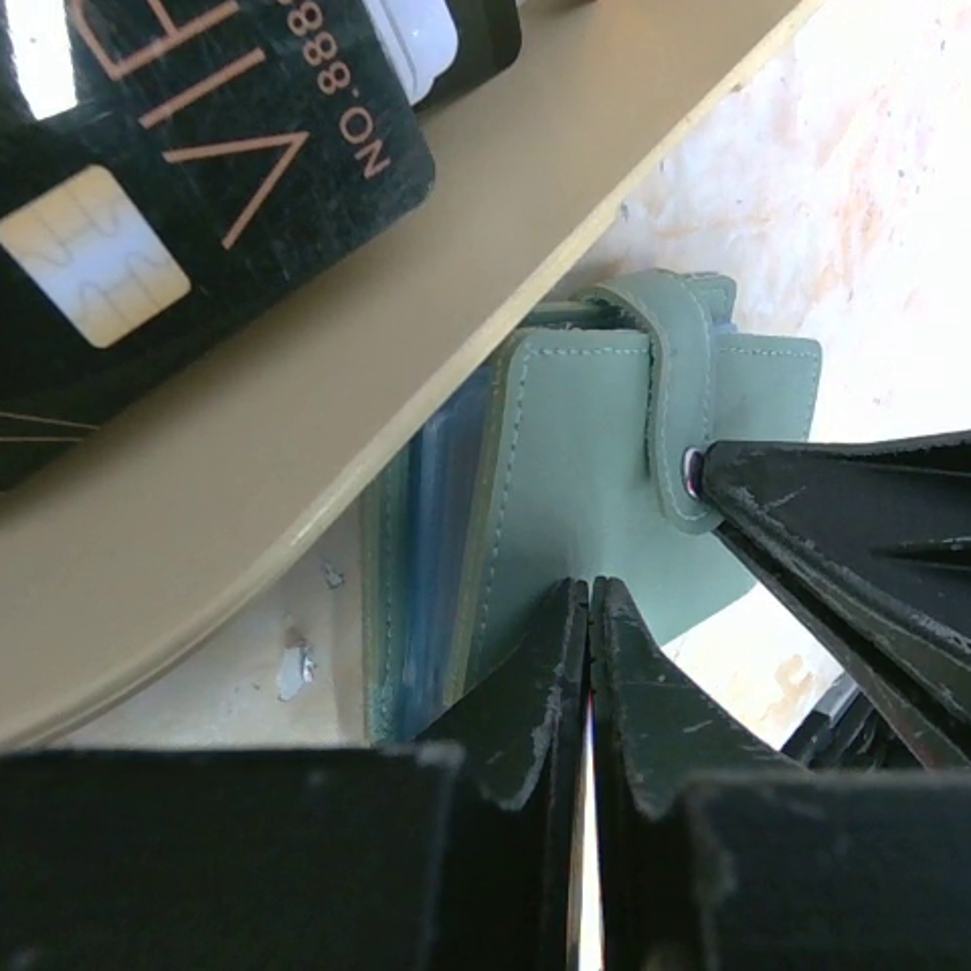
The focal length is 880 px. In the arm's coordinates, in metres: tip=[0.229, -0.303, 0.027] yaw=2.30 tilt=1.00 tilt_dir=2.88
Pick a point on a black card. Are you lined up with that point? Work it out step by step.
Black card: pixel (39, 183)
Spot straight below the gripper: (586, 598)
Error right in the picture: about -0.078 m
Error up in the picture: about 0.071 m
Picture right, in the arm's axes = (cos(yaw), sin(yaw)) = (cos(2.30), sin(2.30)) = (-0.666, 0.746)
Picture up, in the arm's axes = (-sin(yaw), cos(yaw)) = (-0.746, -0.666)
Move = error right * picture right + error up * picture up = -0.078 * (-0.666, 0.746) + 0.071 * (-0.746, -0.666) = (-0.001, -0.105) m
Goal = tip + move = (0.229, -0.303) + (-0.001, -0.105) = (0.228, -0.408) m
Length of the move = sqrt((-0.001)^2 + (-0.105)^2) = 0.105 m
Lined up (within 0.02 m)? 0.105 >= 0.02, so no
